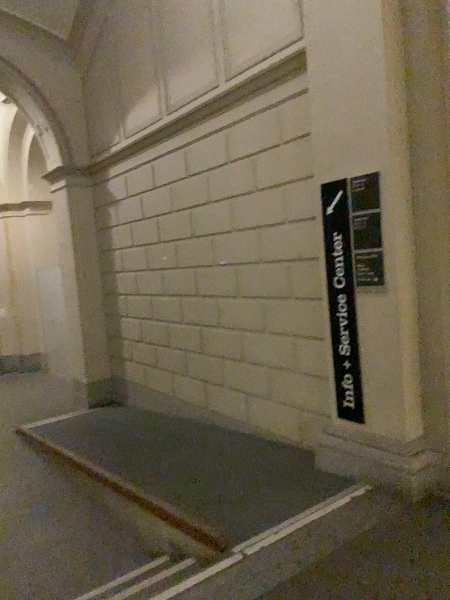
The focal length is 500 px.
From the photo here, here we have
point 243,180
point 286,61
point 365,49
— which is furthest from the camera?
point 243,180

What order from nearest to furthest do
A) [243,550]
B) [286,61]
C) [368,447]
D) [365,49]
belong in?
[243,550] < [365,49] < [368,447] < [286,61]

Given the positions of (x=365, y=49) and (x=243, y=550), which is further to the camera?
(x=365, y=49)

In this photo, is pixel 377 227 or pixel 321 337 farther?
pixel 321 337

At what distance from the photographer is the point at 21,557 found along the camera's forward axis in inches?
126

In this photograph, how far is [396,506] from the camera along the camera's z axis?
268cm

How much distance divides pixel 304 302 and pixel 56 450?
263 cm

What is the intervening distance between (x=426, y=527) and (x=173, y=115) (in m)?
3.96

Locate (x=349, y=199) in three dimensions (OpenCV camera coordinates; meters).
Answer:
(0.74, -0.56, 2.95)

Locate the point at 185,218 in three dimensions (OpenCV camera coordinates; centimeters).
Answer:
(-37, -72, 476)

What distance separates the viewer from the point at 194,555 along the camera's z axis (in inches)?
99.6

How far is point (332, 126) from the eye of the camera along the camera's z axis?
299cm

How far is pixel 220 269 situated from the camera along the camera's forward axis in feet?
14.4

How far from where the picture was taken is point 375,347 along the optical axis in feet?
9.59

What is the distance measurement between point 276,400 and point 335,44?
8.30ft

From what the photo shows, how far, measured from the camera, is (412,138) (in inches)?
109

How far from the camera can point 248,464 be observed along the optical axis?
3574mm

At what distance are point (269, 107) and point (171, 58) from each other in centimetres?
170

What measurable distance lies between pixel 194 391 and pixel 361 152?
2966 mm

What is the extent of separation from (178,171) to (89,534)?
3180 millimetres

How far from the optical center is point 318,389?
11.7ft

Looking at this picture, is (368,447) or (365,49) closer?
(365,49)

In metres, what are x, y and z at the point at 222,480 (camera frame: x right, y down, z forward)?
(-0.01, 1.24, 3.31)
